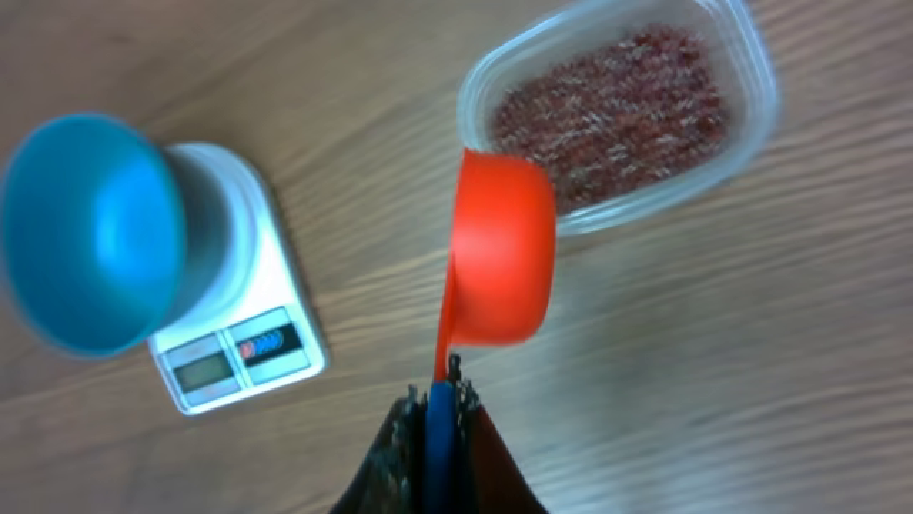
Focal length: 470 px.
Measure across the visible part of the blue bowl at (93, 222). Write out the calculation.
True size ≈ 16.7 cm
Edge pixels: (93, 114), (93, 356)
Size in the image = 356 - 114 = 242 px
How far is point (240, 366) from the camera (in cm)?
39.1
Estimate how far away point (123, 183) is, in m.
0.375
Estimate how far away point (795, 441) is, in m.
0.298
